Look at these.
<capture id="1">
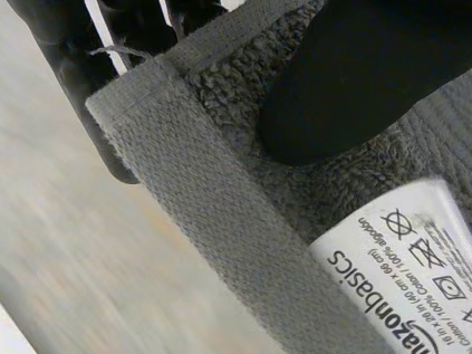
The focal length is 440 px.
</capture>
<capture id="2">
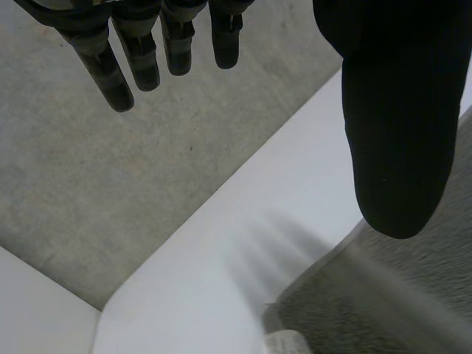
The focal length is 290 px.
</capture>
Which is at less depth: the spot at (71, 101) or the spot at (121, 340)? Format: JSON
{"answer": "spot at (121, 340)"}
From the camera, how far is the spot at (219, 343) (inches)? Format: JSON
{"answer_in": 11.5}
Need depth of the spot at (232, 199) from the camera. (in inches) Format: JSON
{"answer_in": 20.7}
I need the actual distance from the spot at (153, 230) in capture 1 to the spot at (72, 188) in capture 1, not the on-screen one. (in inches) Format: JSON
{"answer_in": 5.0}
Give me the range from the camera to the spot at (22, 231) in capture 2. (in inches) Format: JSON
{"answer_in": 20.4}
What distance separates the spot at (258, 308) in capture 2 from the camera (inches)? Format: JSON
{"answer_in": 11.5}
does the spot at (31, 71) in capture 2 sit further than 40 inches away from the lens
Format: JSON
{"answer": false}
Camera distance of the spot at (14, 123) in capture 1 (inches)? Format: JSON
{"answer_in": 24.5}
